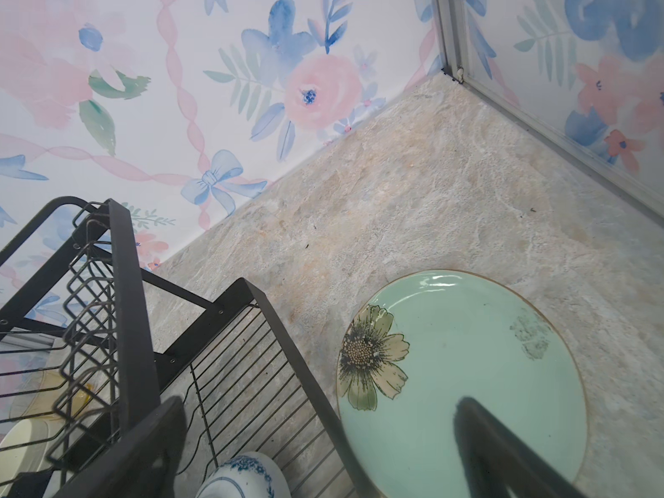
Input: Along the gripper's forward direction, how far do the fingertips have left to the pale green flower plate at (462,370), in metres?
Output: Roughly 0.127 m ahead of the tips.
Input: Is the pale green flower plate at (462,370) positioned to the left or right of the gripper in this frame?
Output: Right, I think.
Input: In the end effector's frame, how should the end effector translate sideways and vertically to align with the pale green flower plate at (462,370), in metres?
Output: It's 0.136 m right and 0.125 m down.
